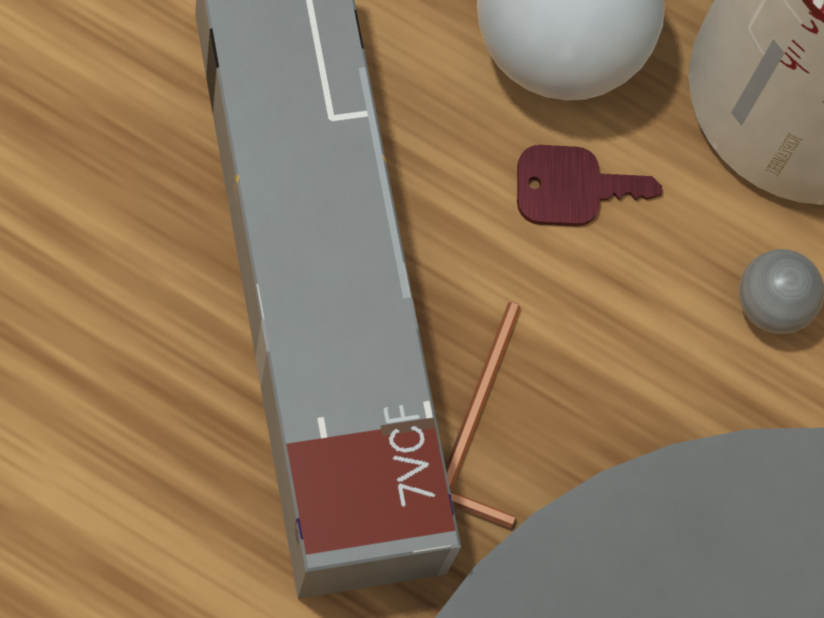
If I'm looking through this camera, how far away is the hex key at x=473, y=421 (cm)? A rough figure will do.
Estimated at 79 cm.
Tell me the distance between the hex key at x=473, y=421 and the surface at x=406, y=527. (Unit: cm) A rough figure will do.
About 6 cm.
the depth at the ball at x=781, y=291 (cm)? A rough figure will do.
79 cm or so.
From the camera, how far is the surface at x=407, y=579 (cm)? A rough figure will do.
The camera is 77 cm from the surface at x=407, y=579.
Now find how far the ball at x=781, y=291 is from the surface at x=272, y=333. (Unit: cm) A rough figure will do.
It comes to 15 cm.
Kindly provide the distance between the surface at x=280, y=136 and the surface at x=802, y=575. (Unit: cm) A rough figure will do.
Estimated: 20 cm.
